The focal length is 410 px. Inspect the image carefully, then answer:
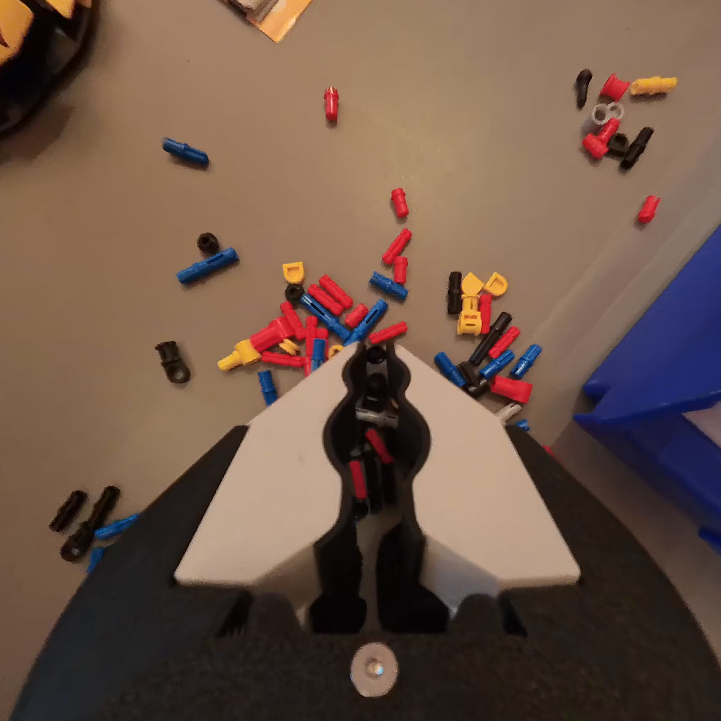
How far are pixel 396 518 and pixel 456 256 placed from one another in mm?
109

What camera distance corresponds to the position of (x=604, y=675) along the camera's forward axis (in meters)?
0.05

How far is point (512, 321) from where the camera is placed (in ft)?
0.54

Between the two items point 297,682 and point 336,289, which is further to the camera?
point 336,289

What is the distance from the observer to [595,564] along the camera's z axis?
0.06m

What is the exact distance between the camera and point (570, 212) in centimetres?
16.6

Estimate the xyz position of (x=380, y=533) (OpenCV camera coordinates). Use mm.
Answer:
(9, 71, 159)

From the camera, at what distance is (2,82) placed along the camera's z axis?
16.3 centimetres

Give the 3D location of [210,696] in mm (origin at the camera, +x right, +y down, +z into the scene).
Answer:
(-17, 39, 45)

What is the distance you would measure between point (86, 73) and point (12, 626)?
0.711 ft

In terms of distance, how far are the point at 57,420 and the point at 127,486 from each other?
0.04 meters

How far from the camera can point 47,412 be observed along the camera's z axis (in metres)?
0.16

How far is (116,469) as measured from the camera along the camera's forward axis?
0.533 ft

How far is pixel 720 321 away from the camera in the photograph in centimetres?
10.2

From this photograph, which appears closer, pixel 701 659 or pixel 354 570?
pixel 701 659

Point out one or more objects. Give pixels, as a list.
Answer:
- small black pin (374, 355)

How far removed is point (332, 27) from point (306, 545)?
0.632 feet
